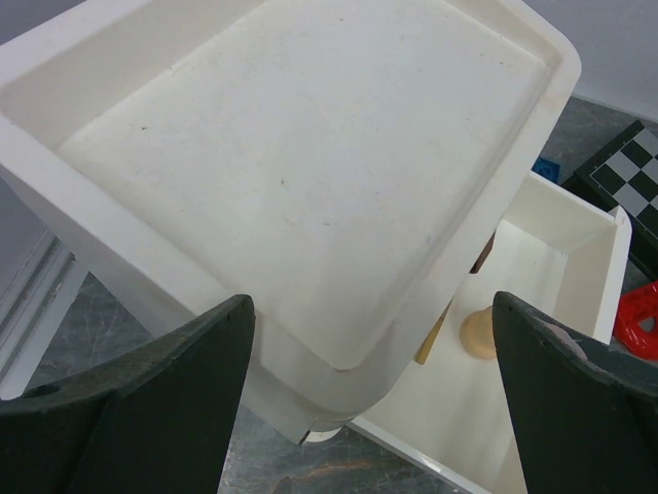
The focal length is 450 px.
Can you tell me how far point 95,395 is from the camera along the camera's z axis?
0.072 metres

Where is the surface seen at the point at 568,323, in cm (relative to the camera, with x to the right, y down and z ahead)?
(19.3, 6.2, 33.9)

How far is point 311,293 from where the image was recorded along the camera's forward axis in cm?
18.9

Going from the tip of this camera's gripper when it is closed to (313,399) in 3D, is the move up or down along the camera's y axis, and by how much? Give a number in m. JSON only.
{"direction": "down", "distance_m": 0.036}

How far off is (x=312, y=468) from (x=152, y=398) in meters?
0.331

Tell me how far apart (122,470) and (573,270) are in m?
0.389

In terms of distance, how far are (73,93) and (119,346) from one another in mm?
266

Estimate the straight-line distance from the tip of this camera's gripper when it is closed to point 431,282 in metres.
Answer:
0.048

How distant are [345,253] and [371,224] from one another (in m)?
0.019

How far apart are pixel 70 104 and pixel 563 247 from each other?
1.252 feet

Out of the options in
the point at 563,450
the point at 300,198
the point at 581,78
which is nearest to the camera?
the point at 563,450

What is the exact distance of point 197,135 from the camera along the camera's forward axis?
218mm

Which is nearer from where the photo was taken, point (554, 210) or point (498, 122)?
point (498, 122)

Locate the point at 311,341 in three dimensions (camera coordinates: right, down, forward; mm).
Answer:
(-7, 38, 181)

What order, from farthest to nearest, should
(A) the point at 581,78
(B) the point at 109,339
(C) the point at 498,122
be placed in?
1. (A) the point at 581,78
2. (B) the point at 109,339
3. (C) the point at 498,122

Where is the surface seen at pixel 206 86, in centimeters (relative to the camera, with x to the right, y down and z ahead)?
(-6.1, -8.1, 23.1)

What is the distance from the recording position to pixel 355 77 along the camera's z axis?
24.6cm

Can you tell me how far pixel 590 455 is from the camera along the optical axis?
7.6 cm

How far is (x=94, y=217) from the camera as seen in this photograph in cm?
16.5

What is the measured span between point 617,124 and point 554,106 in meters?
0.467

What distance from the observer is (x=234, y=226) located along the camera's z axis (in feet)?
0.652

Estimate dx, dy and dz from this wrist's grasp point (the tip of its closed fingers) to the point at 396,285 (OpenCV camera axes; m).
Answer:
(0.016, -0.002, 0.046)

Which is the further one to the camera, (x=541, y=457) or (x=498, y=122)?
(x=498, y=122)

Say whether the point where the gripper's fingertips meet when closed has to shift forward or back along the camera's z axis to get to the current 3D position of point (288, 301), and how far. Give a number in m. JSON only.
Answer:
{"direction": "forward", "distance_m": 0.039}

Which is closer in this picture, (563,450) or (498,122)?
(563,450)

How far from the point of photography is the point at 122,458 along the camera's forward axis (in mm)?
75

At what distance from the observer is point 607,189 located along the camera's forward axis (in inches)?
19.42
